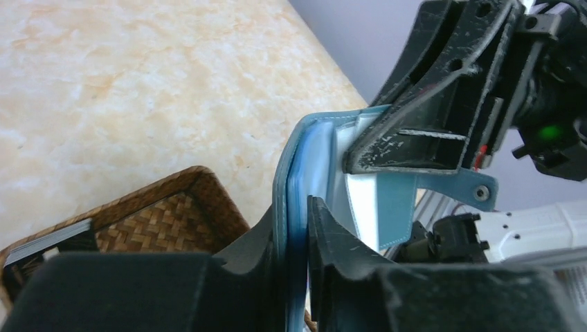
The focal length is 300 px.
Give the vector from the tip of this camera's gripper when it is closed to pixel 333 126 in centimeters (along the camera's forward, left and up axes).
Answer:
(0.2, -1.8, 3.9)

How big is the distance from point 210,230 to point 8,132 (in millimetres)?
236

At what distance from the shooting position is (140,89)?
1.375 feet

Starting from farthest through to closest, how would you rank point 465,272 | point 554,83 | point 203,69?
point 203,69, point 554,83, point 465,272

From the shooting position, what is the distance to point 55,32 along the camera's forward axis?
0.387 m

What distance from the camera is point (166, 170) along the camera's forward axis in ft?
1.274

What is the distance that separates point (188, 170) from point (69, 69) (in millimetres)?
223

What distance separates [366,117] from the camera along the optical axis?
16.3 cm

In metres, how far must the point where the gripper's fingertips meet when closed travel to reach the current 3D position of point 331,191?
0.021

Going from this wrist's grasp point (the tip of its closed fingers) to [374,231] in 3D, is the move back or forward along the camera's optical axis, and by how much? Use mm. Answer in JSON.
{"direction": "forward", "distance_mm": 37}

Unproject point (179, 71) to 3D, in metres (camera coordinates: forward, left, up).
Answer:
(0.474, 0.189, 0.150)

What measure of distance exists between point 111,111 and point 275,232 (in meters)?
0.377

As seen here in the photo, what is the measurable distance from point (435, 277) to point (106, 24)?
0.549 m

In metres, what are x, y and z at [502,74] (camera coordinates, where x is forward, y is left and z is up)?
(0.175, -0.121, 0.054)

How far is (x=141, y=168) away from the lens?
14.60 inches

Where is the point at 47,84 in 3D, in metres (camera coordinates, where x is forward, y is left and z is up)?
(0.354, 0.300, 0.098)

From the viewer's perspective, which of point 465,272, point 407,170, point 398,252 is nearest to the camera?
point 465,272

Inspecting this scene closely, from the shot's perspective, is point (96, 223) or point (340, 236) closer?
point (340, 236)

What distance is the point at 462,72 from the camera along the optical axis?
0.523 ft

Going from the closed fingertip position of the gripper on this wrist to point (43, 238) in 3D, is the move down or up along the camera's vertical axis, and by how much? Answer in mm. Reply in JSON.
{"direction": "down", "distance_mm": 36}

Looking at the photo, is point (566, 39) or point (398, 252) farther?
point (398, 252)

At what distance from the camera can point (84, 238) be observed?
0.247 metres

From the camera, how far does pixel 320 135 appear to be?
139mm

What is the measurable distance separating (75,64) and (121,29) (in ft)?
0.331

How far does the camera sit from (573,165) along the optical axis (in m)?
0.226

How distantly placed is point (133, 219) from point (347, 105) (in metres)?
0.518

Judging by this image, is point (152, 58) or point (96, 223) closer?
point (96, 223)
